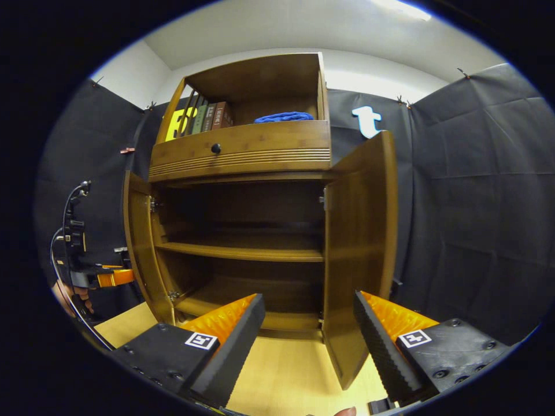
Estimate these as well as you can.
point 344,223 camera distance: 0.28 meters
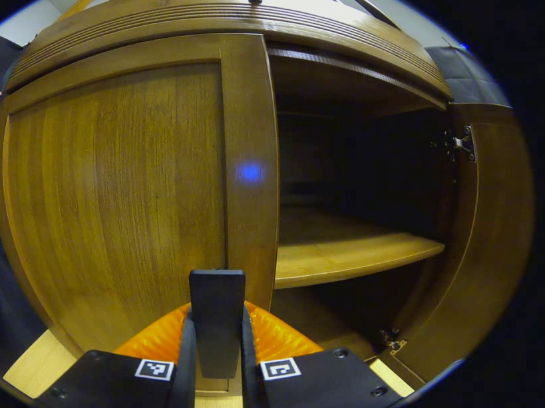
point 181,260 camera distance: 0.14 meters
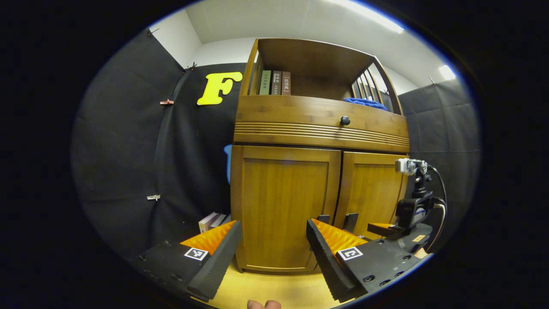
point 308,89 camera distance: 0.75 meters
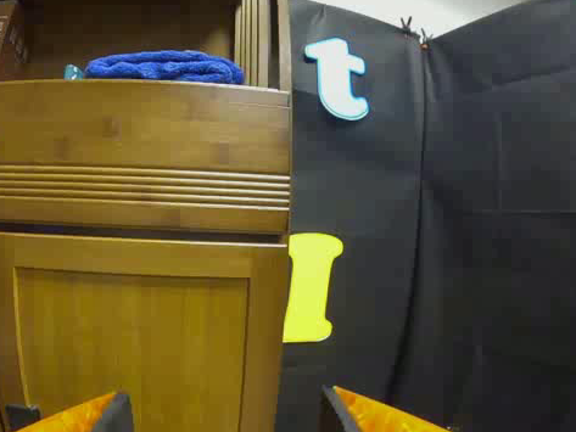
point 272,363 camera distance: 0.36 meters
